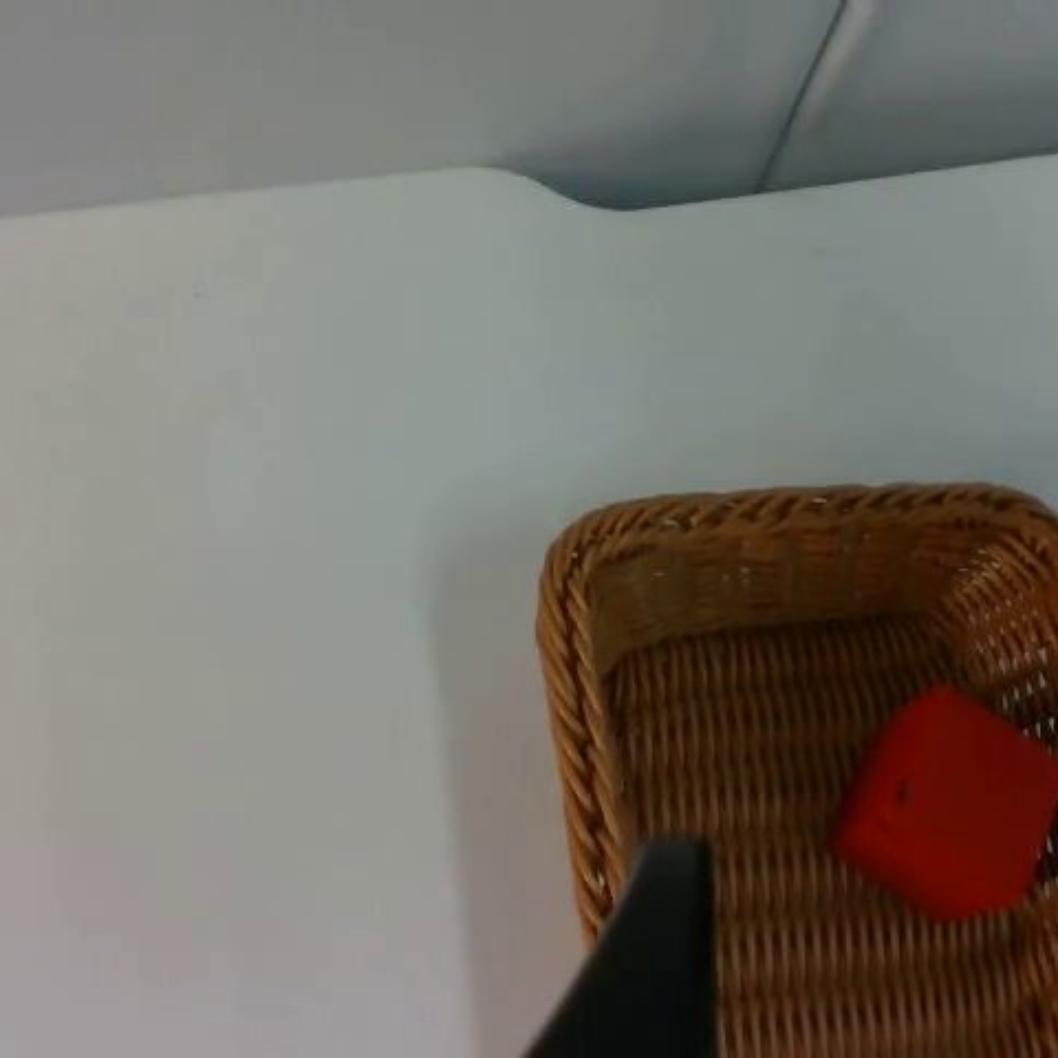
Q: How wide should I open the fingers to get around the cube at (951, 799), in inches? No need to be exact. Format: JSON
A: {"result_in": 2}
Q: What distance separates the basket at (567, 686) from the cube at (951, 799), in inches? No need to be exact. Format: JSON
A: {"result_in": 5}
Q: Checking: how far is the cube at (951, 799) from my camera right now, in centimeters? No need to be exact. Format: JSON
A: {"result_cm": 40}
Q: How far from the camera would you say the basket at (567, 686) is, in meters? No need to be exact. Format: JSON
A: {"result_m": 0.39}
